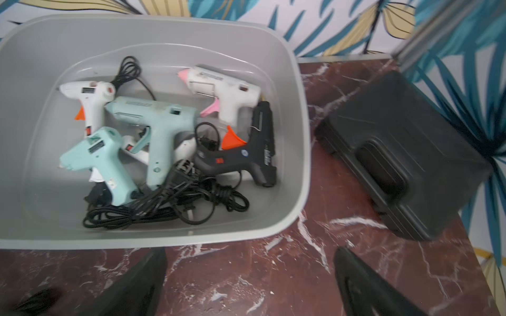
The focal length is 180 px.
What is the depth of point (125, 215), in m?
0.255
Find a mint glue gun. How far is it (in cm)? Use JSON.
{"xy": [95, 152], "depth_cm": 25.7}
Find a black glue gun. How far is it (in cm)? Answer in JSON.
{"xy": [250, 157], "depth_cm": 28.3}
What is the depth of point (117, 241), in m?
0.202
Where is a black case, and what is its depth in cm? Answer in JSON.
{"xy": [420, 170], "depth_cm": 28.2}
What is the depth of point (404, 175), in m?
0.282
